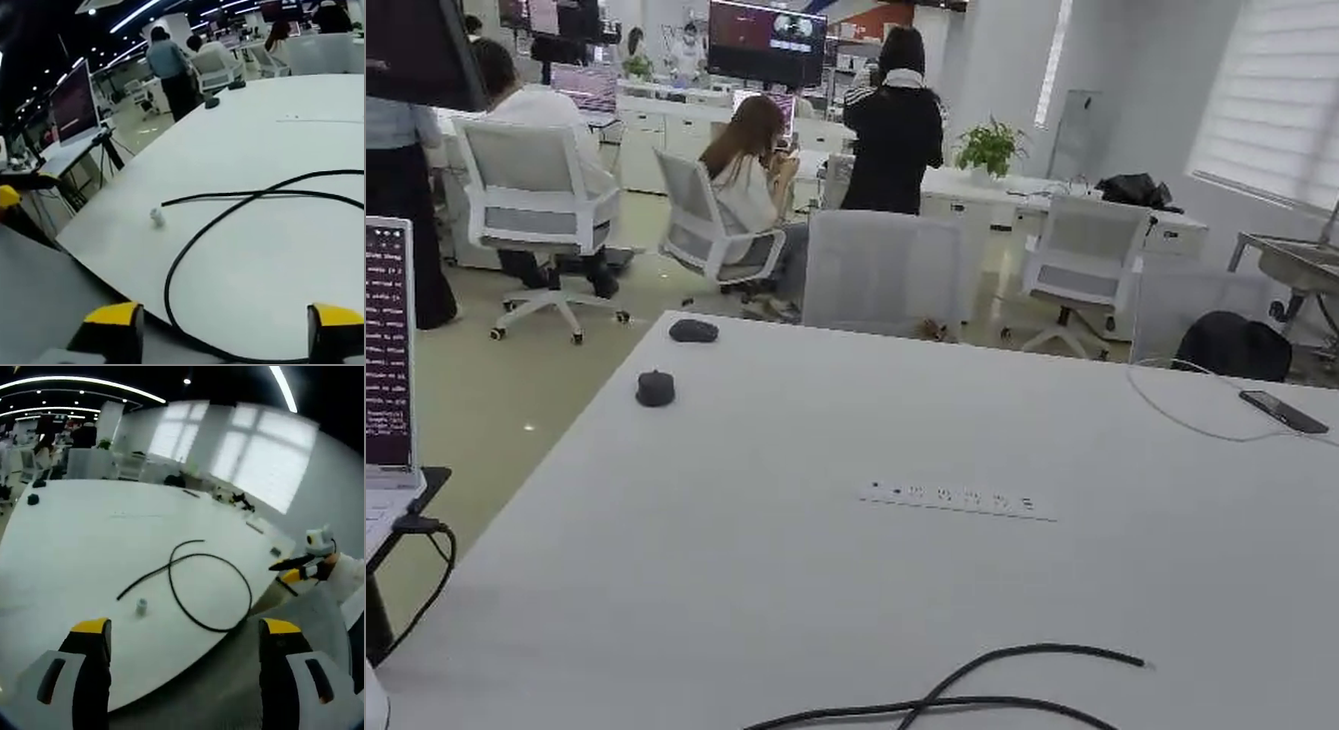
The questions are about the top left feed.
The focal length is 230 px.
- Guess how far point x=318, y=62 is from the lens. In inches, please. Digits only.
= 42.6
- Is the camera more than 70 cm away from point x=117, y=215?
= No.
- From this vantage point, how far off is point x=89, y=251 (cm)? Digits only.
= 46.7
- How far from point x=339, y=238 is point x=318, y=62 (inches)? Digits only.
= 52.3
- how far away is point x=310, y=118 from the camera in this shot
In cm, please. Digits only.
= 54.7
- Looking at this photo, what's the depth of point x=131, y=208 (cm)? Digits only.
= 53.5
